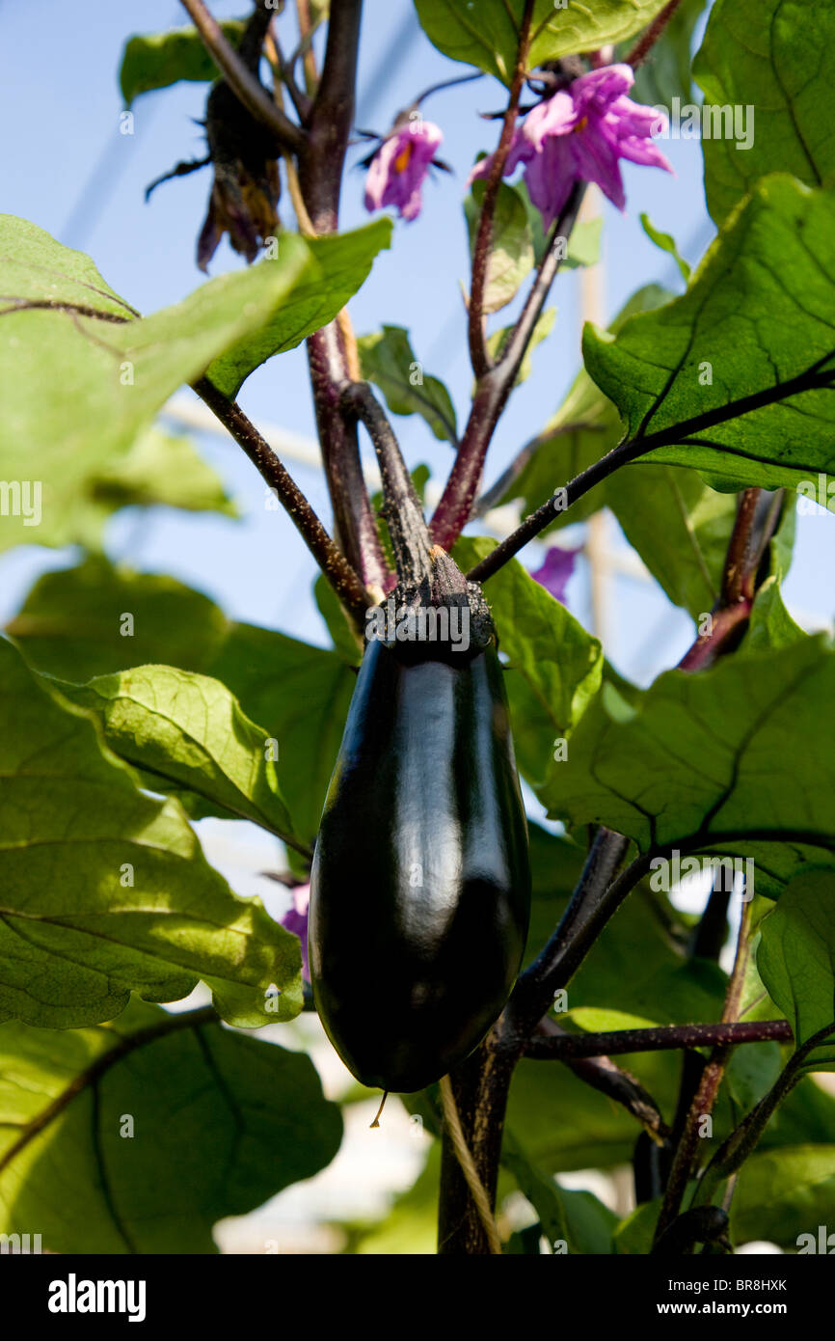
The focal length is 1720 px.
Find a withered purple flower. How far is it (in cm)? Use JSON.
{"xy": [239, 178], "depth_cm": 55.7}
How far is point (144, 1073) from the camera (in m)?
0.548
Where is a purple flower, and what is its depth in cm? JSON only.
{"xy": [583, 141], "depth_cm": 55.6}
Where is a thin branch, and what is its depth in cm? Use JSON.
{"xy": [498, 393], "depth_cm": 53.0}
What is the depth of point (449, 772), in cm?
40.7
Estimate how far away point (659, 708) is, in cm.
40.4
